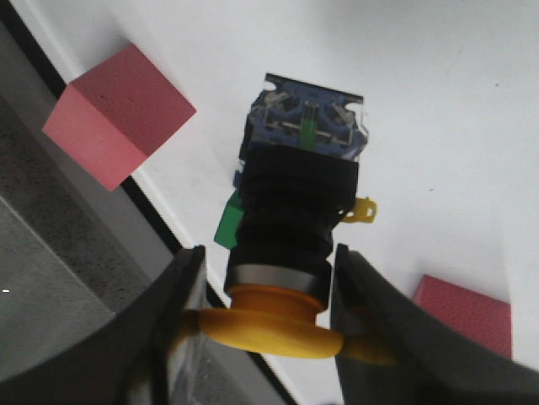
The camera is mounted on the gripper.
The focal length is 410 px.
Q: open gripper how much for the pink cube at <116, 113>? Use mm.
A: 80
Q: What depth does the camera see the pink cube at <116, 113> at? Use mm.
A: 246
